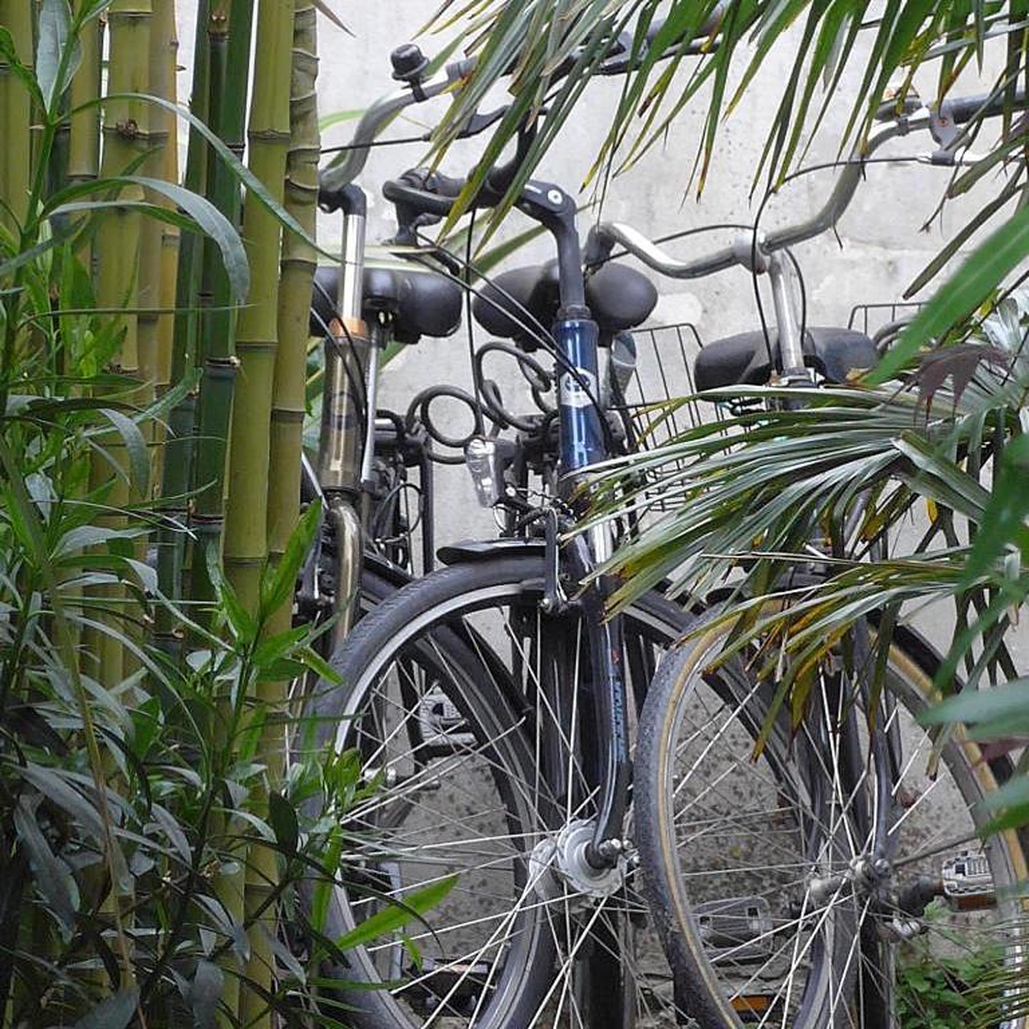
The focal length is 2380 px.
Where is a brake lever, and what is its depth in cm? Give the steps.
Position in the image: (949, 157)
Opposite edges: (915, 158), (985, 157)
Size in the image = √((985 - 915)² + (158 - 157)²) = 70 px
Physical size ≈ 8.0 cm
Depth = focal length · physical size / size in the image = 2380 · 8.0 / 70 = 272.0 cm
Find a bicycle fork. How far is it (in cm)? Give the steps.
Position in the image: (594, 594)
Opposite edges: (574, 312), (614, 863)
Size in the image = √((614 - 574)² + (863 - 312)²) = 552 px
Physical size ≈ 66.6 cm
Depth = focal length · physical size / size in the image = 2380 · 66.6 / 552 = 287.2 cm
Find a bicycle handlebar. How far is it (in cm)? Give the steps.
Position in the image: (811, 228)
Opposite edges: (586, 260), (1024, 95)
Size in the image = √((1024 - 586)² + (260 - 95)²) = 468 px
Physical size ≈ 58.2 cm
Depth = focal length · physical size / size in the image = 2380 · 58.2 / 468 = 296.0 cm
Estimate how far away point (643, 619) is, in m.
2.985
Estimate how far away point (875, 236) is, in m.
3.935
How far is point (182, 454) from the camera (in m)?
1.875
